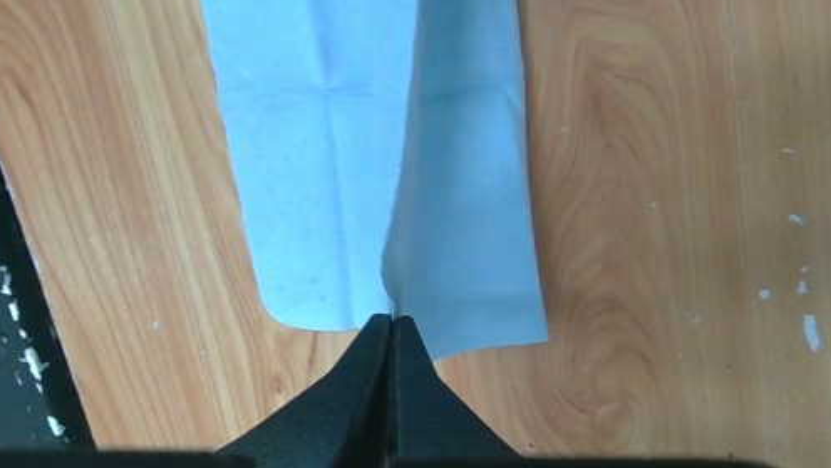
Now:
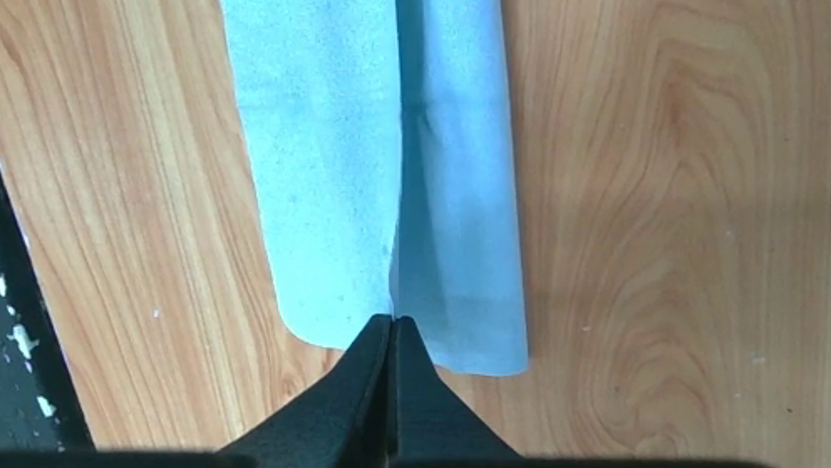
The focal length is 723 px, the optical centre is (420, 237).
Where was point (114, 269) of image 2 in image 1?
[117, 285]
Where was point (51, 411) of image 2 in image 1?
[60, 431]
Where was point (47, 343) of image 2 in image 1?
[57, 363]
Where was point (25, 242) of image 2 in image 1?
[36, 266]
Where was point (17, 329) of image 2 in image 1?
[28, 352]
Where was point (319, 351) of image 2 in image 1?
[302, 341]
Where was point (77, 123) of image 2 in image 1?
[82, 152]
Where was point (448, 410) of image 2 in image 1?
on the gripper
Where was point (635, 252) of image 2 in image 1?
[576, 229]
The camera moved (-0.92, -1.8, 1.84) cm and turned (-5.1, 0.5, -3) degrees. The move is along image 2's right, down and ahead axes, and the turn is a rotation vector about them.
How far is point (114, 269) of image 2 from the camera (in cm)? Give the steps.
In image 1: (117, 285)
Lens distortion: small
Without the rotation = (117, 285) rotated by (5.1, -0.5, 3) degrees = (109, 205)
Parallax in y = 205 - 269 = -64 px
Pixels from centre = 205 - 237 = -32 px
Depth = (focal length * move down - pixels from centre * move ahead) / parallax = (723 * (-1.8) - (-32) * 1.84) / (-64) = (-1301.4 - (-58.88)) / (-64) = -1242.52 / (-64) = 19.4 cm
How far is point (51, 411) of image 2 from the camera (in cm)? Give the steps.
In image 1: (60, 431)
Lens distortion: small
Without the rotation = (60, 431) rotated by (5.1, -0.5, 3) degrees = (51, 345)
Parallax in y = 345 - 411 = -66 px
Pixels from centre = 345 - 237 = 108 px
Depth = (focal length * move down - pixels from centre * move ahead) / parallax = (723 * (-1.8) - 108 * 1.84) / (-66) = (-1301.4 - 198.72) / (-66) = -1500.12 / (-66) = 22.7 cm
